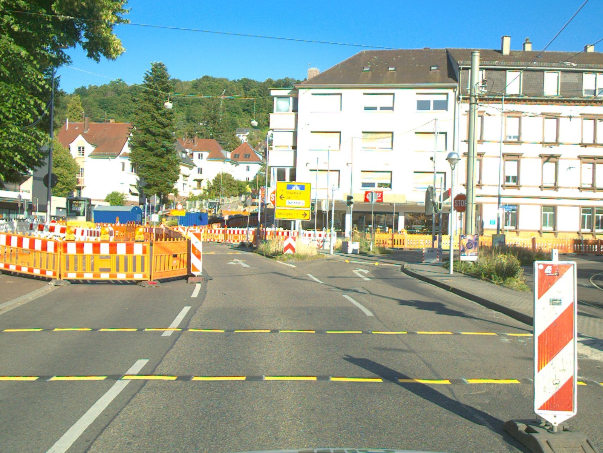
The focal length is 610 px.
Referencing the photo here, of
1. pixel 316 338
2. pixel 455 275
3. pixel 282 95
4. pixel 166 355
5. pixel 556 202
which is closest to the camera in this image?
pixel 166 355

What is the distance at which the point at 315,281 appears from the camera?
16842 millimetres

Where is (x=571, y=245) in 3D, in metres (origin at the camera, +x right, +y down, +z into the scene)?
(18.39, 1.20, 41.10)

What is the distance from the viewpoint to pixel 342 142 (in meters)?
49.2

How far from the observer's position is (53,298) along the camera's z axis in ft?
41.5

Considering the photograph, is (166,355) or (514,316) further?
(514,316)

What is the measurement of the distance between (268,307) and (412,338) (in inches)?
139

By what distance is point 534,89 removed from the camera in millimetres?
47344

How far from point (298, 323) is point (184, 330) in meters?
1.78

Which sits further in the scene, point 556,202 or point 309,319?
point 556,202

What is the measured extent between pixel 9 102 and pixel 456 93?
122ft

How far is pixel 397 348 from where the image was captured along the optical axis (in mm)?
7812

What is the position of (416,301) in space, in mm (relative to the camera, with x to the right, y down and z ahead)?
(2364, 1477, 12511)

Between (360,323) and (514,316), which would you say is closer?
(360,323)

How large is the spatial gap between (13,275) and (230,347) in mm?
10642

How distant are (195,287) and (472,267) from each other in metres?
9.42

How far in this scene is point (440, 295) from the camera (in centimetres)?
1410

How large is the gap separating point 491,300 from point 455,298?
3.41 ft

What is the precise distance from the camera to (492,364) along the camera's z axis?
688cm

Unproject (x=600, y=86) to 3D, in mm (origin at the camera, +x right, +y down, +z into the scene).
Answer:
(23582, -10496, 47391)

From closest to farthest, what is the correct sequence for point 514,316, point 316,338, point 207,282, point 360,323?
1. point 316,338
2. point 360,323
3. point 514,316
4. point 207,282

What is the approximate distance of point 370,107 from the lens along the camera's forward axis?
49.0 meters

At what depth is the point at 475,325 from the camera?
9656 mm
